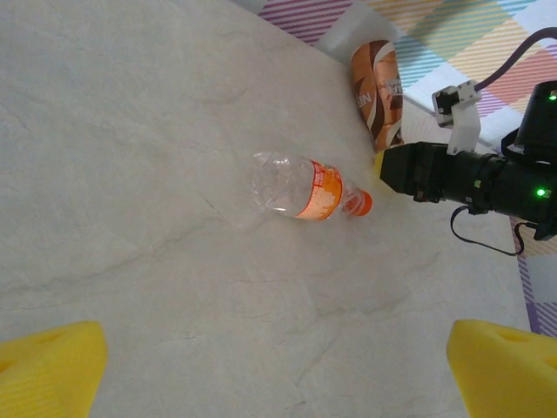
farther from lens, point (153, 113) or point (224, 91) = point (224, 91)
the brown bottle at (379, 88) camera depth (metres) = 0.437
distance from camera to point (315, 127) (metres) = 0.417
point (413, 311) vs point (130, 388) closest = point (130, 388)
